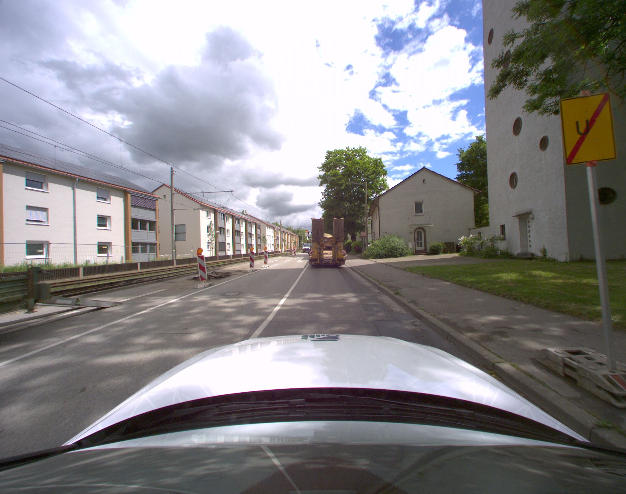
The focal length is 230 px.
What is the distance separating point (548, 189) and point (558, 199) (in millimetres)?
973

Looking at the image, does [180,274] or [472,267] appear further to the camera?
[180,274]

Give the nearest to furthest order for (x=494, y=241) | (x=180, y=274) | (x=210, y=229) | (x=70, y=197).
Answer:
(x=180, y=274) < (x=494, y=241) < (x=70, y=197) < (x=210, y=229)

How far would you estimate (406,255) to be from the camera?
22469 mm

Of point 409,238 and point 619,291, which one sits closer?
point 619,291

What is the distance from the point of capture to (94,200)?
871 inches

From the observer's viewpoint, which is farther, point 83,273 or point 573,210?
point 83,273

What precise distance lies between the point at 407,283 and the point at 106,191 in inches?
1154

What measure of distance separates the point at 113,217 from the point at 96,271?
476 inches

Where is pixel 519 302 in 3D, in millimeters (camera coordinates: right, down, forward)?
(4450, 1227, 5148)

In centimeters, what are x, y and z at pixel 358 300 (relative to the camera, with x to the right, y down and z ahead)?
(114, 152, 658)

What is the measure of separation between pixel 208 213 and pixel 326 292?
121 ft

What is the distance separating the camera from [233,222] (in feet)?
155

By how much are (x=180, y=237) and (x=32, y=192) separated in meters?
10.6

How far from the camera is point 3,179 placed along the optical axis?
16.4 m

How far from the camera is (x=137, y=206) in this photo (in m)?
26.0

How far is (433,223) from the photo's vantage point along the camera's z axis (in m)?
23.6

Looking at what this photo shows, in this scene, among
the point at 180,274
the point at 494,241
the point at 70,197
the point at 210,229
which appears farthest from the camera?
the point at 210,229

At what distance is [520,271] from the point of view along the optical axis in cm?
805

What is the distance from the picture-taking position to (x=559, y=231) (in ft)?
35.3

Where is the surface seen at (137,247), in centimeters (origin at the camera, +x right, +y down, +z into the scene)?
(-2109, 17, 2751)

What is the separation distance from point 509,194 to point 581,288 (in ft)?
41.1

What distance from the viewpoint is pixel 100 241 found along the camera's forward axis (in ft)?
73.8
